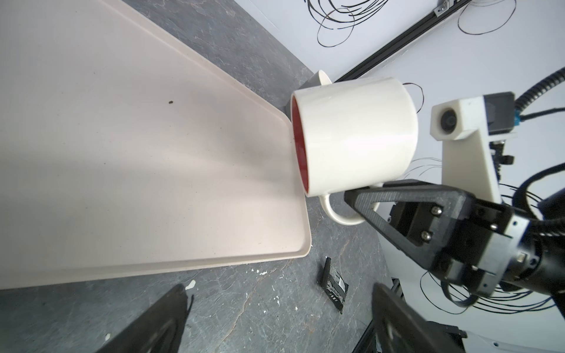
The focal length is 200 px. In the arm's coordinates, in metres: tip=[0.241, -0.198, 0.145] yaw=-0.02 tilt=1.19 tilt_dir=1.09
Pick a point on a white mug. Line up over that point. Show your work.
White mug: pixel (355, 137)
Spot straight below the gripper: (162, 297)
Offset right in the picture ≈ 0.033 m
Offset up in the picture ≈ 0.089 m
Picture right, in the arm's axes = (cos(yaw), sin(yaw)) = (cos(-0.02), sin(-0.02)) = (1.000, -0.020)
Picture up, in the arm's axes = (-sin(yaw), cos(yaw)) = (0.020, 1.000)
Move = offset right × picture right + offset up × picture up = 0.033 × (1.000, -0.020) + 0.089 × (0.020, 1.000) = (0.035, 0.088) m
Goal = tip + move = (0.241, -0.198) + (0.035, 0.088) = (0.276, -0.110) m
Length of the move = √(0.035² + 0.088²) = 0.095 m
Lined up to begin with (within 0.02 m)? 0.095 ≥ 0.02, so no
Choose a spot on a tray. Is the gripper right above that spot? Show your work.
Tray: pixel (122, 153)
Spot straight below the gripper: (162, 297)
Offset right in the picture ≈ -0.066 m
Offset up in the picture ≈ 0.111 m
Picture right, in the arm's axes = (cos(yaw), sin(yaw)) = (cos(-0.02), sin(-0.02)) = (1.000, -0.020)
Picture up, in the arm's axes = (-sin(yaw), cos(yaw)) = (0.020, 1.000)
Move = offset right × picture right + offset up × picture up = -0.066 × (1.000, -0.020) + 0.111 × (0.020, 1.000) = (-0.064, 0.112) m
Goal = tip + move = (0.241, -0.198) + (-0.064, 0.112) = (0.177, -0.086) m
Length of the move = √((-0.064)² + 0.112²) = 0.129 m
Lined up (within 0.02 m)? 0.129 ≥ 0.02, so no
